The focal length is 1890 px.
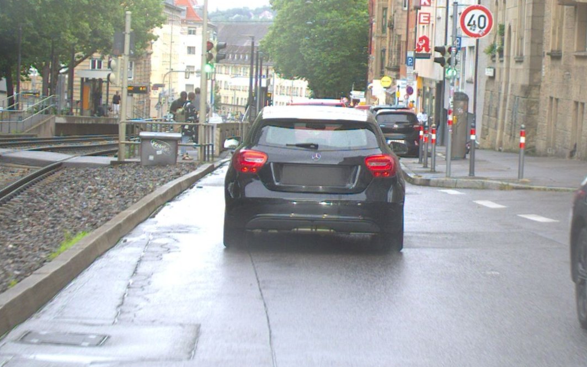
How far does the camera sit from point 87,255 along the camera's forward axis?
15.6 meters

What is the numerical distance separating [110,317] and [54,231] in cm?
704

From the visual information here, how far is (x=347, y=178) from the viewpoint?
57.9ft

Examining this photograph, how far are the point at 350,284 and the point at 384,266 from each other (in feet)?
7.09

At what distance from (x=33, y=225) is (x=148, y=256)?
3.68 meters

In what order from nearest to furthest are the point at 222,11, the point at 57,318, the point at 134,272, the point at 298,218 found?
1. the point at 57,318
2. the point at 134,272
3. the point at 298,218
4. the point at 222,11

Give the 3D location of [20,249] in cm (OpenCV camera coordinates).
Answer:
(-255, 61, 1776)

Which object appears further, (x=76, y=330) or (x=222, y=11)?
(x=222, y=11)

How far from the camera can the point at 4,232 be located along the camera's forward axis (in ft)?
67.1

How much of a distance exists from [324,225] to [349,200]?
337 mm

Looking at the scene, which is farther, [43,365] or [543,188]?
[543,188]

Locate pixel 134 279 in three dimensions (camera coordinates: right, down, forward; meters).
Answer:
(-1.28, 0.77, 15.23)

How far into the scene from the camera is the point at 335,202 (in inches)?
688

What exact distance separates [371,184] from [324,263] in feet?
2.80

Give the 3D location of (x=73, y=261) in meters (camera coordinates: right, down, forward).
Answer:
(-1.76, 0.62, 15.23)

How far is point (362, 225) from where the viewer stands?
57.8 ft

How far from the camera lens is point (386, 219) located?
17.6m

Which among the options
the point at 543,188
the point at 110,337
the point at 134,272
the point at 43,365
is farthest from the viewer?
the point at 543,188

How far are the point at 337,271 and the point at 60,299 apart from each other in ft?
11.1

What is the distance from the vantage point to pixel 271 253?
1780 centimetres

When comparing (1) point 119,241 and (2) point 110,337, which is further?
(1) point 119,241

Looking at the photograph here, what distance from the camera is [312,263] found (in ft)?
57.7

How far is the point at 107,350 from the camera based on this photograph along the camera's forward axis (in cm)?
1121
